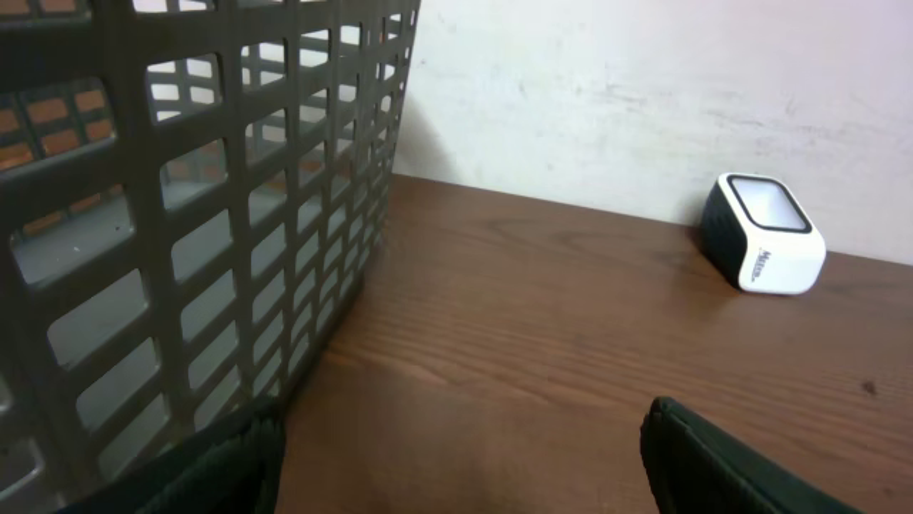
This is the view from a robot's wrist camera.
Input: Relative to my fingertips, how far to the side is the basket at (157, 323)? Roughly is fine. Reply in plain English.
Output: Just about 8 centimetres to the left.
Input: If the hand keeps moving straight where it points, how far until the fingertips are level with the basket? Roughly is fine. Reply in plain English.
Output: 3 centimetres in the pointing direction.
